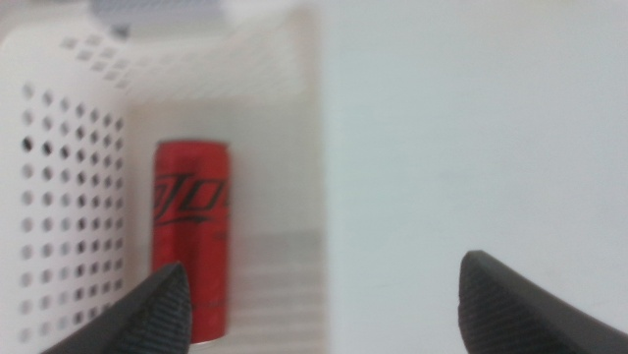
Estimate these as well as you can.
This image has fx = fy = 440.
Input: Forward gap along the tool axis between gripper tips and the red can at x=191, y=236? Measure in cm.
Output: approximately 17.3 cm
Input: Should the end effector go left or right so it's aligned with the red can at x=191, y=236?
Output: left
